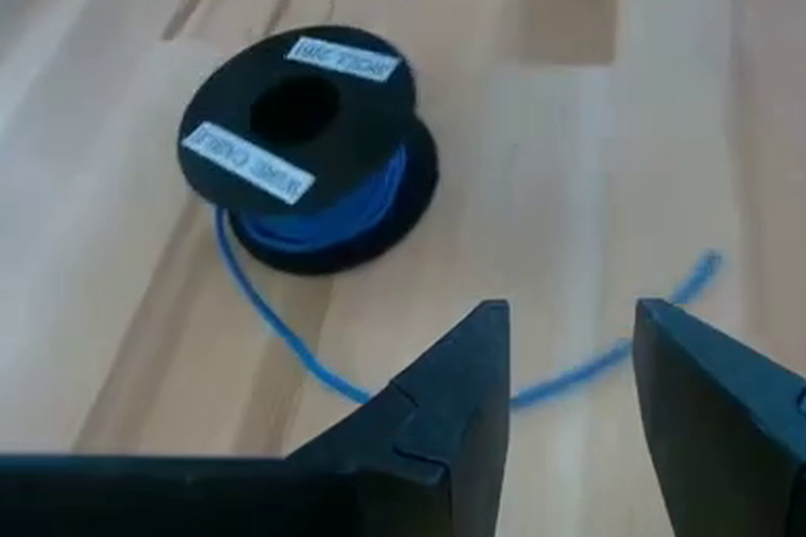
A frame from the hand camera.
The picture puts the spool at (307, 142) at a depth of 7.1 inches.
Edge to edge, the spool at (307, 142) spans 2.4 inches.
